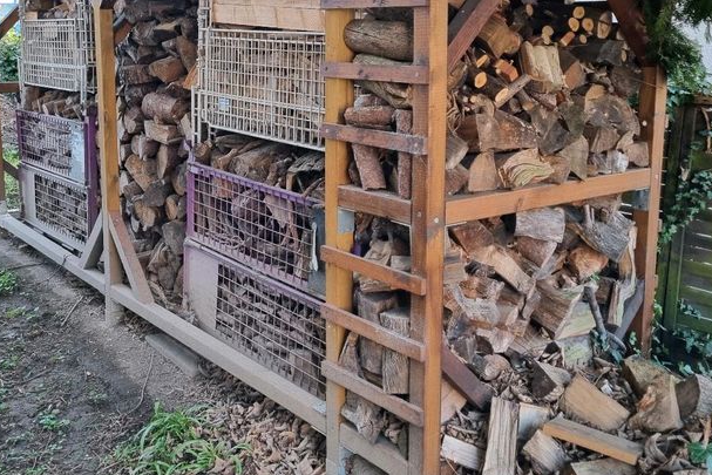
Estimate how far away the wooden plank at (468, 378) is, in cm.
286.3
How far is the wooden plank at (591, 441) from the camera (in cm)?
272.1
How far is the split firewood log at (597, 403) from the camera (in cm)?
287.9
